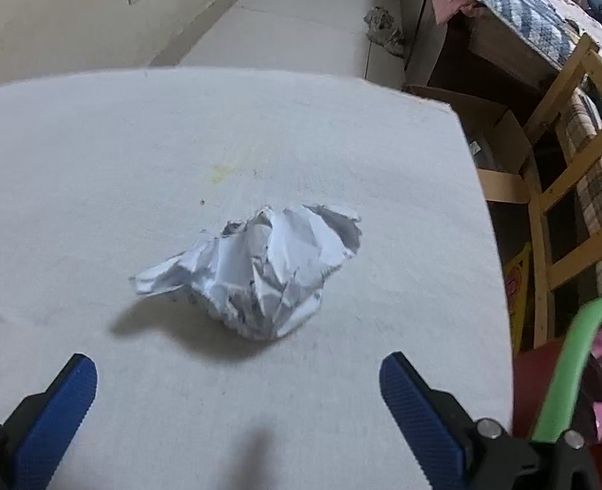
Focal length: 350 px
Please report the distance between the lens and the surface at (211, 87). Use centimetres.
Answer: It's about 26.5 centimetres away.
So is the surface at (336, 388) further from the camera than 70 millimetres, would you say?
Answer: yes
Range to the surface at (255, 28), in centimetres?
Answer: Somewhere near 112.3 centimetres.
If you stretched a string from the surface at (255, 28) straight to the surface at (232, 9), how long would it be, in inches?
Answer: 8.1 inches
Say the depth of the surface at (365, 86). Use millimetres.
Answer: I'd estimate 292 millimetres.
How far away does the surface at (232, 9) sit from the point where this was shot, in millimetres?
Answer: Approximately 1191 millimetres.
